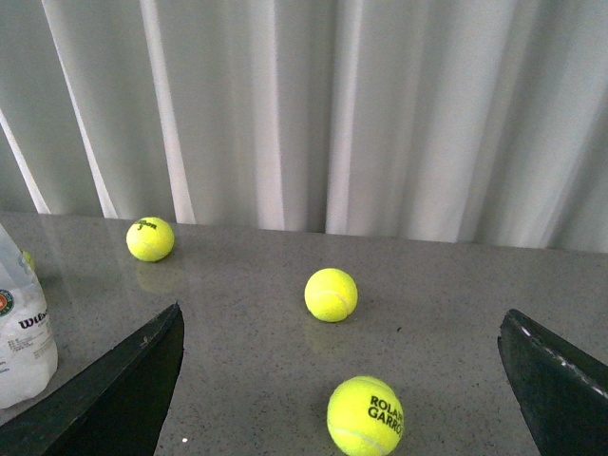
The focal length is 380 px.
| point (x=207, y=287) z-depth | 54.1 cm |
| point (x=371, y=332) vs point (x=162, y=148) nearer camera | point (x=371, y=332) |
| point (x=467, y=303)–point (x=549, y=226) distance | 25.3 cm |
| nearest to cam (point (x=549, y=226)|point (x=474, y=335)) | point (x=474, y=335) |
